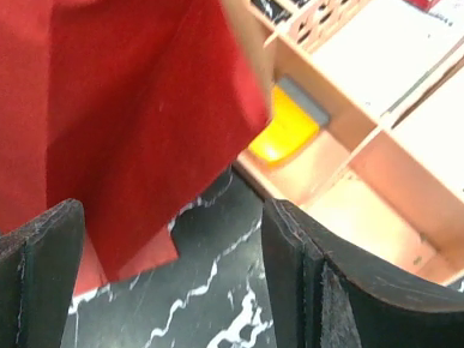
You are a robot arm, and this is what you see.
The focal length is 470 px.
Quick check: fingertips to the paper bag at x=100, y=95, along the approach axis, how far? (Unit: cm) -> 4.5 cm forward.
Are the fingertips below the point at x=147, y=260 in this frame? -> No.
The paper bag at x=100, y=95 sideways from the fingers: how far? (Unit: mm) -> Roughly 27 mm left for the paper bag at x=100, y=95.
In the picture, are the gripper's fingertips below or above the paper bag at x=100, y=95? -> In the picture, the gripper's fingertips are below the paper bag at x=100, y=95.
